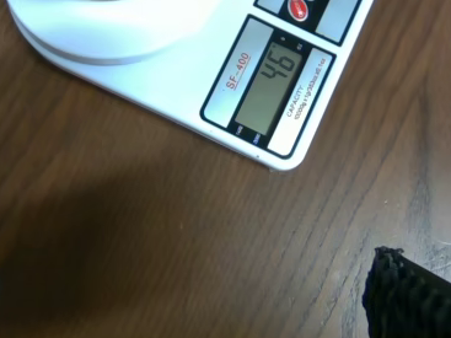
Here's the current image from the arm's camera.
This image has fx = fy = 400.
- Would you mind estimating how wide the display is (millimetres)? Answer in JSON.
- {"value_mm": 19}
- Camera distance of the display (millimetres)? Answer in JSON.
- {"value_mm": 224}
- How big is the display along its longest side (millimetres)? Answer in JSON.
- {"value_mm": 50}
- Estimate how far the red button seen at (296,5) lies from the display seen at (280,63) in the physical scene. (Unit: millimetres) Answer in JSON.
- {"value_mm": 37}
